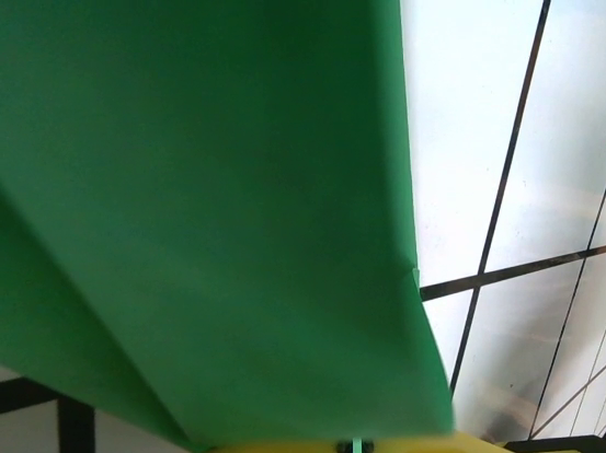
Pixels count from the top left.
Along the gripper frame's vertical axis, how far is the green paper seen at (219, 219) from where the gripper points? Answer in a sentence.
Move 5 centimeters up.
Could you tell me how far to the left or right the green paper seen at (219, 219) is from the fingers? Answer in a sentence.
That's 2 centimeters left.
